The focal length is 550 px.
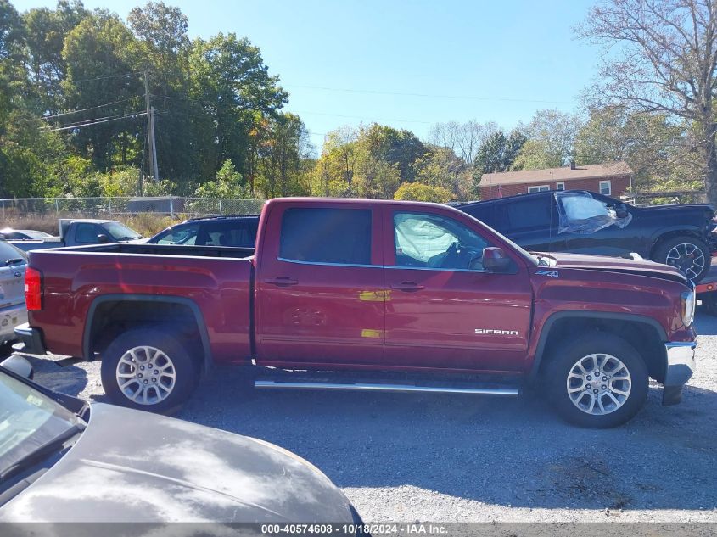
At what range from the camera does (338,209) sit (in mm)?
5207

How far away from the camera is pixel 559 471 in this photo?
13.4 feet

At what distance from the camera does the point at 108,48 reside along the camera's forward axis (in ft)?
145

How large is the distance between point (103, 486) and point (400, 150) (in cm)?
7302

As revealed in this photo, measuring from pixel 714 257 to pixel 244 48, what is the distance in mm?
51342

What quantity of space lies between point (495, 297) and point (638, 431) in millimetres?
1718

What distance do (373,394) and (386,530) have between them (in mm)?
2445

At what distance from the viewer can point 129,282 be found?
4.97m

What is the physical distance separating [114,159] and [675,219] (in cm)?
4731

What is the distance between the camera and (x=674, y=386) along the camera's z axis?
479 cm

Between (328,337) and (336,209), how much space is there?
121 centimetres

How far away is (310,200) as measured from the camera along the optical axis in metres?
5.20

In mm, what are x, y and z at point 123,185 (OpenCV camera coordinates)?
(-15128, -5352, 35469)

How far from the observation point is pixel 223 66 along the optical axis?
52.8 m

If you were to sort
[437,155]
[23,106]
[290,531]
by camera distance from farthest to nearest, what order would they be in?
1. [437,155]
2. [23,106]
3. [290,531]

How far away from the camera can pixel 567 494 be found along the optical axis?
3789 mm

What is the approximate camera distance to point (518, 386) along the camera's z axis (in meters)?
5.68

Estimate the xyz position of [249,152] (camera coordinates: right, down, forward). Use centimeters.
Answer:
(-1153, -1234, 5850)

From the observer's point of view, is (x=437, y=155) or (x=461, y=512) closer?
(x=461, y=512)

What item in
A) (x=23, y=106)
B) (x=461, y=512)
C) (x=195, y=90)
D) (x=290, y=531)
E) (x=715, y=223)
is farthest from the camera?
(x=195, y=90)

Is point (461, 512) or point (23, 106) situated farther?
point (23, 106)

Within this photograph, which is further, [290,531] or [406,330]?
[406,330]

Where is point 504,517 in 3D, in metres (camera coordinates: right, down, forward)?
(0.93, 1.60, 3.53)
